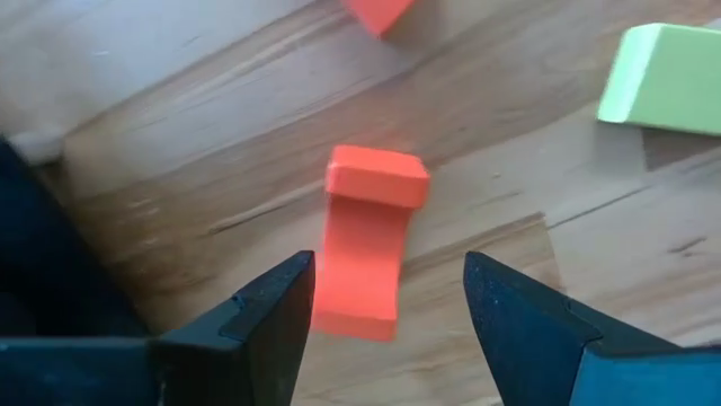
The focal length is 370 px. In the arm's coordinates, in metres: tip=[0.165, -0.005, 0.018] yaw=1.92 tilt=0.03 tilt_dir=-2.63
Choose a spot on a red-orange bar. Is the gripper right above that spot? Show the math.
Red-orange bar: pixel (366, 244)
Where the gripper would land: (392, 243)
Error right in the image: about -0.009 m
Error up in the image: about 0.000 m
Image right, in the arm's axes = (cos(yaw), sin(yaw)) = (cos(1.92), sin(1.92)) = (-0.342, 0.940)
Image up, in the arm's axes = (-sin(yaw), cos(yaw)) = (-0.940, -0.342)
Move = error right * image right + error up * image up = -0.009 * (-0.342, 0.940) + 0.000 * (-0.940, -0.342) = (0.003, -0.008) m
New position = tip + move = (0.165, -0.005) + (0.003, -0.008) = (0.168, -0.013) m
Distance to move = sqrt(0.003^2 + (-0.008)^2) = 0.009 m
Lined up (within 0.02 m)? 0.009 < 0.02, so yes
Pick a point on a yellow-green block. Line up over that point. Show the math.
Yellow-green block: pixel (666, 77)
Where the gripper would land: (392, 243)
Error right in the image: about 0.083 m
Error up in the image: about 0.055 m
Image right, in the arm's axes = (cos(yaw), sin(yaw)) = (cos(1.92), sin(1.92)) = (-0.342, 0.940)
Image up, in the arm's axes = (-sin(yaw), cos(yaw)) = (-0.940, -0.342)
Move = error right * image right + error up * image up = 0.083 * (-0.342, 0.940) + 0.055 * (-0.940, -0.342) = (-0.080, 0.059) m
New position = tip + move = (0.165, -0.005) + (-0.080, 0.059) = (0.085, 0.054) m
Distance to move = sqrt((-0.080)^2 + 0.059^2) = 0.099 m
Lined up to begin with (within 0.02 m)? 0.099 >= 0.02, so no
